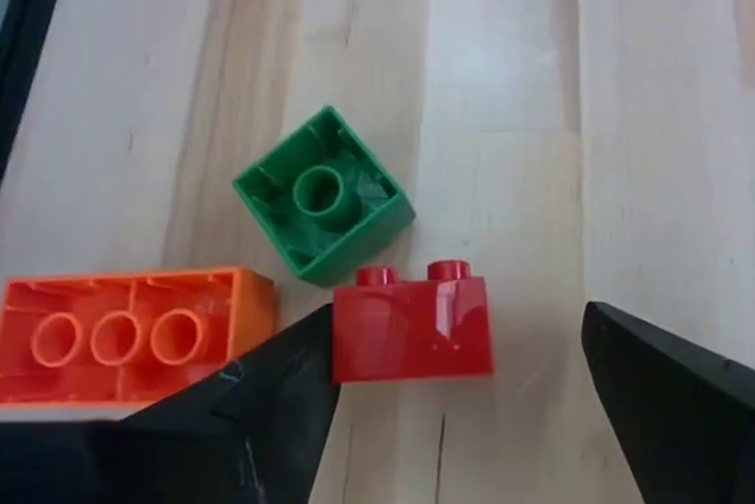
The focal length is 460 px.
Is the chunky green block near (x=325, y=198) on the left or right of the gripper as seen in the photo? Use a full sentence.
Relative to my fingers, the chunky green block near (x=325, y=198) is on my left.
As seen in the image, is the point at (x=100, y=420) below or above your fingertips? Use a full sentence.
In the image, the point at (x=100, y=420) is below the fingertips.
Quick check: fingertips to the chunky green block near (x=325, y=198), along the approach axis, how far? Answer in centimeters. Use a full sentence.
Along the tool axis, the chunky green block near (x=325, y=198) sits beyond the tool tip by 2.0 cm.
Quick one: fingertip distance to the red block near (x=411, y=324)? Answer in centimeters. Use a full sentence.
The Euclidean distance from the gripper fingertips to the red block near (x=411, y=324) is 2.3 cm.
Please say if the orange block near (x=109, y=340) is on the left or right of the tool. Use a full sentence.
In the photo, the orange block near (x=109, y=340) is found to the left of the gripper.
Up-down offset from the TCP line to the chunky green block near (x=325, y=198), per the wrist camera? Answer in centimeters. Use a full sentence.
To line the gripper up with the chunky green block near (x=325, y=198) in its own frame, it must move 2.6 cm up.
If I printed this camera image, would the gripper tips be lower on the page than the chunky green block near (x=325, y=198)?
Yes.
